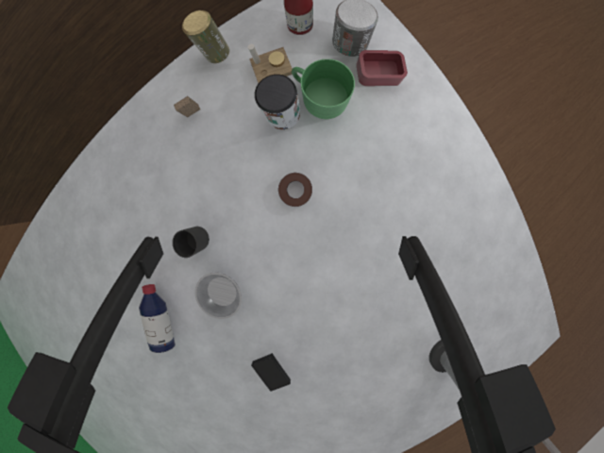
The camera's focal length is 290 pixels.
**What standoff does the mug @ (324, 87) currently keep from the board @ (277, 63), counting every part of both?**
About 1.9 cm.

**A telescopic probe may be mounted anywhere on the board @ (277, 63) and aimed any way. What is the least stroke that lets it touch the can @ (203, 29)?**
About 5.1 cm.

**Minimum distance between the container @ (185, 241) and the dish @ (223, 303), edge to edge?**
About 4.4 cm.

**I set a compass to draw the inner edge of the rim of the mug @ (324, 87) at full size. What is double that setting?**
About 8.6 cm.

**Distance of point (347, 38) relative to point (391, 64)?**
About 11.7 cm.

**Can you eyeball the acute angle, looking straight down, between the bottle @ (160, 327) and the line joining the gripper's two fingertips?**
About 86 degrees.

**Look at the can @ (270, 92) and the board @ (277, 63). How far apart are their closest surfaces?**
About 4.0 cm.

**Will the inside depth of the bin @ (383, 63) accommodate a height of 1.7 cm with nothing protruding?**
Yes.

